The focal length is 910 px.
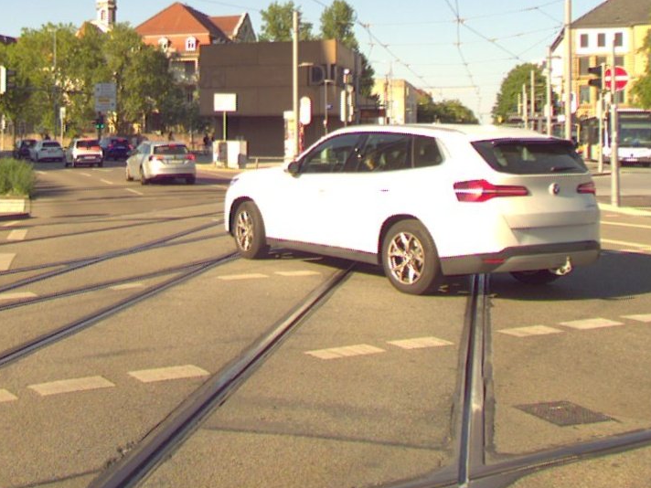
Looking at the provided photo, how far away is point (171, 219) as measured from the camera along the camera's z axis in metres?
19.2

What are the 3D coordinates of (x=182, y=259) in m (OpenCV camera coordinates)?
(-1.91, 0.21, 12.18)

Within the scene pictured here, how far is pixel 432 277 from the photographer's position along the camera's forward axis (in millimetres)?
8954

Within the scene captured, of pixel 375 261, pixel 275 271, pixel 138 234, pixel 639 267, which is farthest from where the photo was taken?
pixel 138 234

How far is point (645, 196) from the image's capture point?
29.9 feet

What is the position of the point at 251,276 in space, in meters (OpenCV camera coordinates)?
(-0.87, 0.36, 10.75)

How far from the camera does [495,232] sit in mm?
8448

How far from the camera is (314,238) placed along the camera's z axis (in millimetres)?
10388

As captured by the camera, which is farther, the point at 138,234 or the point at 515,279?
the point at 138,234

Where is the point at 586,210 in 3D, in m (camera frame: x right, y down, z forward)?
(2.16, -0.31, 8.47)

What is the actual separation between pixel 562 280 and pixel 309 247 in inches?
117

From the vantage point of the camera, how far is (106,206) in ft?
80.6

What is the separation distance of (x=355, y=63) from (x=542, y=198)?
54.7 m

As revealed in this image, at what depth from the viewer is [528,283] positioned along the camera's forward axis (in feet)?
27.6

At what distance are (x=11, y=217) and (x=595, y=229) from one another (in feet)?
47.1

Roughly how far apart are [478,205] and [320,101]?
5110cm

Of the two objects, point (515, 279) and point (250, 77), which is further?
point (250, 77)

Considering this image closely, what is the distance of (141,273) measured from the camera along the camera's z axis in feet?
35.6

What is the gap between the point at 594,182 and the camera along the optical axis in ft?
28.0

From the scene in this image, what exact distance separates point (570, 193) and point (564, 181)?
0.13 metres

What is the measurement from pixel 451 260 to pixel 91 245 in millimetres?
6657

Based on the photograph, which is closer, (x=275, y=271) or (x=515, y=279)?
(x=515, y=279)

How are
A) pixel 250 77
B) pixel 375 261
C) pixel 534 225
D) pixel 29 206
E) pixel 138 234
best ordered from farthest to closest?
pixel 250 77 > pixel 29 206 > pixel 138 234 > pixel 375 261 > pixel 534 225
